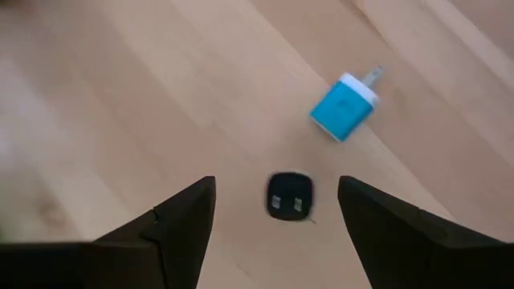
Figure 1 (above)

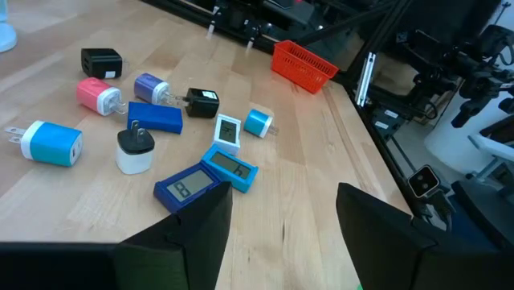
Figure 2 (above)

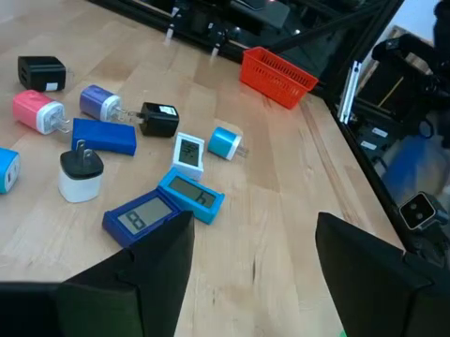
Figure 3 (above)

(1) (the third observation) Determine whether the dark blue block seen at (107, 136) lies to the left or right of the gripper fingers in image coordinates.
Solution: left
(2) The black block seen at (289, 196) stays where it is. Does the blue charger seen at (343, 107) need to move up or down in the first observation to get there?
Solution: down
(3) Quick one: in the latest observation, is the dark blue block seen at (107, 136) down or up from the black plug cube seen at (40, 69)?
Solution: down
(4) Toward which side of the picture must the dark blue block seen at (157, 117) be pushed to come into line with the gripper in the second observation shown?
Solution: right
